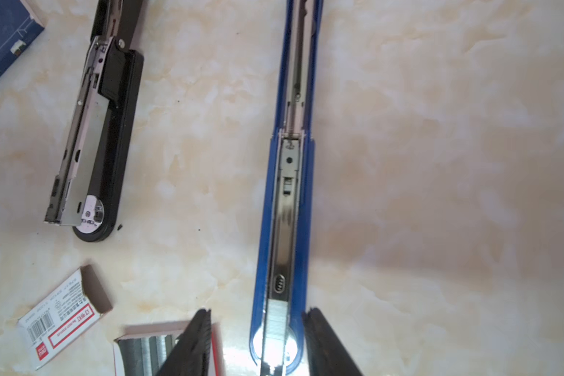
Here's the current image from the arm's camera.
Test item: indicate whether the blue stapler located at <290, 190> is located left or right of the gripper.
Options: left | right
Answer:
right
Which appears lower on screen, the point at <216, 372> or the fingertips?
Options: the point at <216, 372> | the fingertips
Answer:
the point at <216, 372>
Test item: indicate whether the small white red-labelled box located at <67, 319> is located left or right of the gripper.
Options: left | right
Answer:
left
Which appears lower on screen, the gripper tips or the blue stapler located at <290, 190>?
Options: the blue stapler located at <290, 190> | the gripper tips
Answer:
the gripper tips
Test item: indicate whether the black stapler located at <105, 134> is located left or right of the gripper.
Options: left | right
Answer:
left
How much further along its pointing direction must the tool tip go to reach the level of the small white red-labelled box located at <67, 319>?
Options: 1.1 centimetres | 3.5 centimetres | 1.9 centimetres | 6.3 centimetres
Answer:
6.3 centimetres
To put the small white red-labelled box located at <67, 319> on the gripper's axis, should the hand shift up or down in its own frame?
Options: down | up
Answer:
down
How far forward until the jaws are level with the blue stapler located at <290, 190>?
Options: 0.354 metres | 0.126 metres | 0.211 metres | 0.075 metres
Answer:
0.075 metres
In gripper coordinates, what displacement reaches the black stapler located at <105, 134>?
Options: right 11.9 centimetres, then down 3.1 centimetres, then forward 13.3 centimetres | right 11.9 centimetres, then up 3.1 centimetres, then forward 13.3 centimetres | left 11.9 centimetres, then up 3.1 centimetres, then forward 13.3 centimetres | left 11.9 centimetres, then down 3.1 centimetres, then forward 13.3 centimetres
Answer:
left 11.9 centimetres, then up 3.1 centimetres, then forward 13.3 centimetres
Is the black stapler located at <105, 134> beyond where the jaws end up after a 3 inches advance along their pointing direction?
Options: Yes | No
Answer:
Yes
